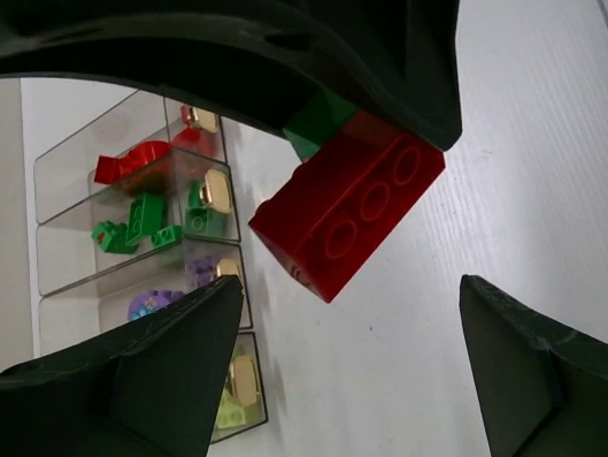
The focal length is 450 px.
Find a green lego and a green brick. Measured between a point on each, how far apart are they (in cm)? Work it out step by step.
Green lego: at (149, 206), depth ≈ 45.1 cm
Green brick: at (313, 126), depth ≈ 14.2 cm
Offset in the image plane ≈ 20.0 cm
Depth offset = 45.1 - 14.2 = 30.9 cm
Straight-line distance = √(offset in the image plane² + depth offset²) = √(20.0² + 30.9²) = 36.8 cm
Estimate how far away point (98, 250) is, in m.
0.52
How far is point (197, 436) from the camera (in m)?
0.11
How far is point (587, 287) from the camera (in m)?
0.28
